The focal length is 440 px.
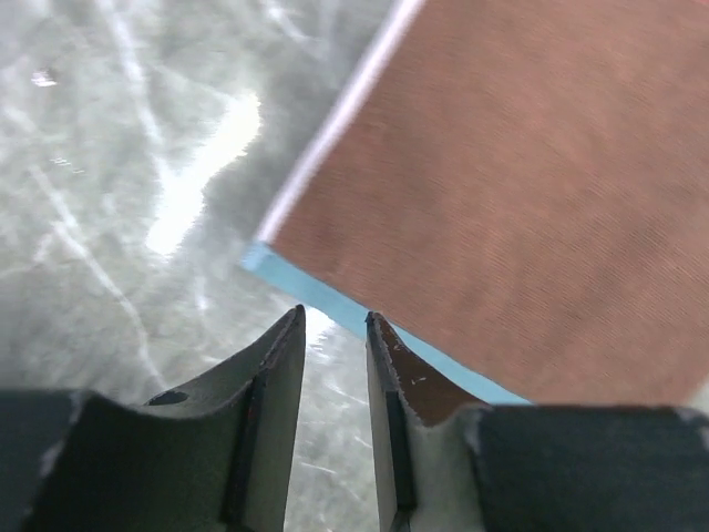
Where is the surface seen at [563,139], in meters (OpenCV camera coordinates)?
(0.092, -0.057, 0.189)

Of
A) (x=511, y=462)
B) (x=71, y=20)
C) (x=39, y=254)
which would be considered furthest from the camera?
(x=39, y=254)

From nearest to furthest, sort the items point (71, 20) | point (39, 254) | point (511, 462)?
point (511, 462) → point (71, 20) → point (39, 254)

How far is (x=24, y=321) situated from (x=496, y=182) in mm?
216

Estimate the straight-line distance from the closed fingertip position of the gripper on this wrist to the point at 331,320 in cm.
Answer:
5.6

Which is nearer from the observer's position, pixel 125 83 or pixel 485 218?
pixel 125 83

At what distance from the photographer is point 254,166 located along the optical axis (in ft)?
0.580

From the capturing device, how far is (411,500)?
58mm

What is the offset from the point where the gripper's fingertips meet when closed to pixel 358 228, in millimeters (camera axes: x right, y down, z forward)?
(8, -35, 42)

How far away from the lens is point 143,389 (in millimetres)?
205

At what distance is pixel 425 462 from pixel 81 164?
17.8cm

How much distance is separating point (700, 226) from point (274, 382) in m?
0.228

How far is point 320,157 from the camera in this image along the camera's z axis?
0.586ft

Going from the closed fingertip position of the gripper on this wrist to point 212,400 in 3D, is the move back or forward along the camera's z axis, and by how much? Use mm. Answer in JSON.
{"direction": "back", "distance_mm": 75}

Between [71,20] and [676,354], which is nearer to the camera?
[71,20]

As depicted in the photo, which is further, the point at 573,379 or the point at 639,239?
the point at 573,379

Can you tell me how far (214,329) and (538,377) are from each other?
16.9 cm

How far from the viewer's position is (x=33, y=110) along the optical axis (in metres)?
0.160

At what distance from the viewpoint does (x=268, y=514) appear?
0.294 feet

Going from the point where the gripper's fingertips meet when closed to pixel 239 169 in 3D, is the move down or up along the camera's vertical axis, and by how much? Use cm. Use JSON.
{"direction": "up", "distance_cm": 5.8}

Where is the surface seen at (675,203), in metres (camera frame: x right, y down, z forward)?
(0.155, -0.031, 0.206)

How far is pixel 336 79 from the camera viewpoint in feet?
0.556

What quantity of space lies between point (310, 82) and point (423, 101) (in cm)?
4.6

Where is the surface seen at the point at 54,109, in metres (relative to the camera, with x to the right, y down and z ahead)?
(-0.112, -0.060, 0.161)

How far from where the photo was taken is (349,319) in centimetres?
20.6

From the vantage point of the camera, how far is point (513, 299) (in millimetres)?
213

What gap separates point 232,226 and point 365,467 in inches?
5.89
